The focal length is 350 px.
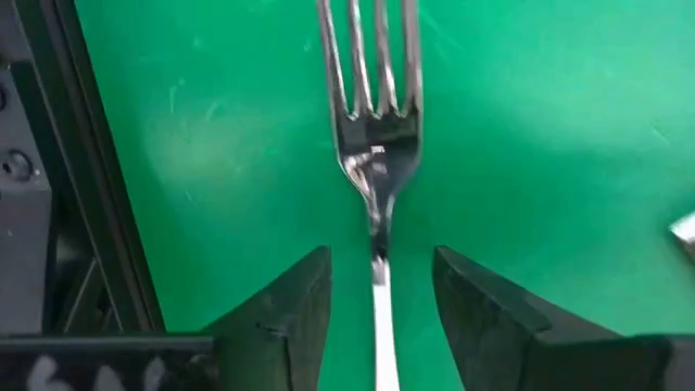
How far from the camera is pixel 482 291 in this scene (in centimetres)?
7.4

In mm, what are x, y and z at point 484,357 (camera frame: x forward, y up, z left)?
(72, -33, -28)

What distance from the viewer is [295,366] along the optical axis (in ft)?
0.206

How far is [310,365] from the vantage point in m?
0.075

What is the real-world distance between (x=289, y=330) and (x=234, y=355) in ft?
0.071

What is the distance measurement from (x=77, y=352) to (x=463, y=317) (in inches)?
2.86

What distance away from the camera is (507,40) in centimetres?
10.8

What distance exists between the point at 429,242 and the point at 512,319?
66 millimetres

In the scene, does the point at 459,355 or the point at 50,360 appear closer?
the point at 50,360

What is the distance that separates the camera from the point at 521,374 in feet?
0.198

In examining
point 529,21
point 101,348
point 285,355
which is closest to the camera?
point 101,348

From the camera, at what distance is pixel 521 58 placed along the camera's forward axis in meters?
0.109

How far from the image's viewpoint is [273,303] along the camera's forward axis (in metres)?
0.067

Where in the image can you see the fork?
(376, 141)

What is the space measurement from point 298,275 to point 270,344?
32mm

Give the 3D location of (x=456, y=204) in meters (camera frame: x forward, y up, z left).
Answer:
(0.124, -0.002, -0.037)

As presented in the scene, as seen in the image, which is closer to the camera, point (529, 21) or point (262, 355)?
point (262, 355)

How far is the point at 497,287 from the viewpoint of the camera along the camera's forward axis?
7.6 centimetres
